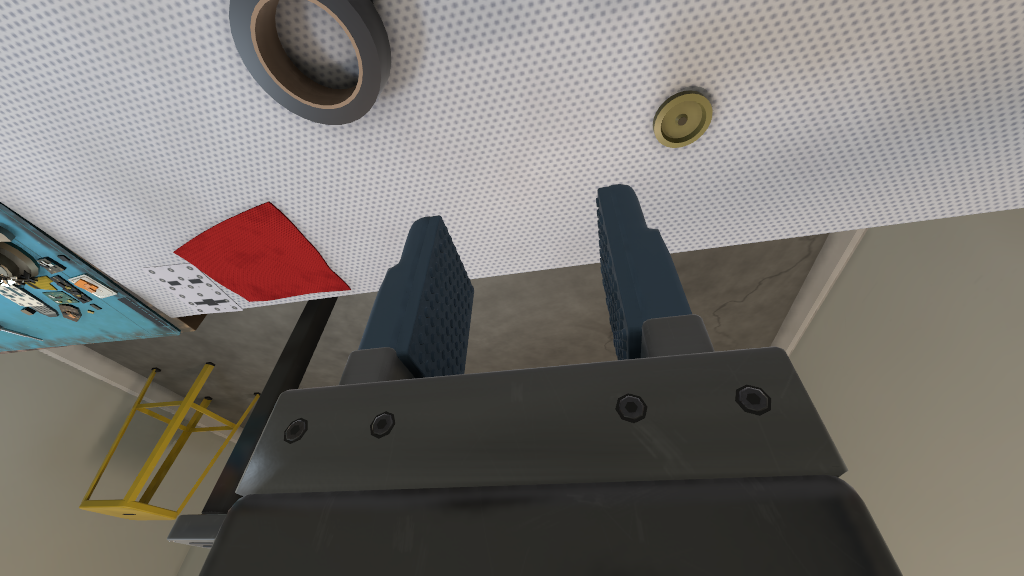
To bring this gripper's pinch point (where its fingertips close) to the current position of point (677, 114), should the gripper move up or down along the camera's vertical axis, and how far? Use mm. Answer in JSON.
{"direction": "up", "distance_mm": 70}

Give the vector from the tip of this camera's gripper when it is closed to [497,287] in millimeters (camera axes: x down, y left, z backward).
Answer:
(13, 61, -1313)

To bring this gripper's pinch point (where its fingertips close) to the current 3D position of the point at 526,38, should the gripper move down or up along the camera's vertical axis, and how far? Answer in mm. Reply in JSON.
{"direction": "up", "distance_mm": 93}

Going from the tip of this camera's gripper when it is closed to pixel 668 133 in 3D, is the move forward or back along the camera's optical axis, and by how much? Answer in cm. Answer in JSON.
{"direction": "forward", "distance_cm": 6.2}

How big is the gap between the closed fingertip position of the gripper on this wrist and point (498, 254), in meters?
0.132

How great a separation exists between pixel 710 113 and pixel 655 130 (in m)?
0.025

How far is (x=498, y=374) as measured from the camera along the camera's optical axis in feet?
0.228

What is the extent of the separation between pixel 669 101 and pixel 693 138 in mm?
25

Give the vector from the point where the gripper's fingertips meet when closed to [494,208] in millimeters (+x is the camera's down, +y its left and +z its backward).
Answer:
(-34, 16, -102)

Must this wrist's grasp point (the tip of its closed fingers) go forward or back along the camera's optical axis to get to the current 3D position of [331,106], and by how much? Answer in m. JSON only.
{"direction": "forward", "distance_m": 0.040}

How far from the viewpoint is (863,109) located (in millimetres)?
182

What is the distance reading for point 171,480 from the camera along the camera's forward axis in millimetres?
2186

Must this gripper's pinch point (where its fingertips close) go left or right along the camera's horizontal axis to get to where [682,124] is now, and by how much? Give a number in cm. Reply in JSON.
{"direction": "right", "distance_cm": 7.9}

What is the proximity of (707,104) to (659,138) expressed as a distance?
0.024m

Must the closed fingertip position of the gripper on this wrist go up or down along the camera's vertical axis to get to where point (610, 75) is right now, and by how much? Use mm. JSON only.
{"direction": "up", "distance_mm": 83}

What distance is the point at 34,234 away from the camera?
0.264 m

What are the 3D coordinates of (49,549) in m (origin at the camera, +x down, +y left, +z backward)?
(1.163, 2.056, -1.681)

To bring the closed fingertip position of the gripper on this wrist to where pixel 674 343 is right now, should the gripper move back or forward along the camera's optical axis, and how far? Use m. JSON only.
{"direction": "back", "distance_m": 0.059}

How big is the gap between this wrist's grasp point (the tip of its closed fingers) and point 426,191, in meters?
0.117

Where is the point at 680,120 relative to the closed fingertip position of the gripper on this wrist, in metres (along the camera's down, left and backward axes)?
(-0.067, -0.077, -0.055)
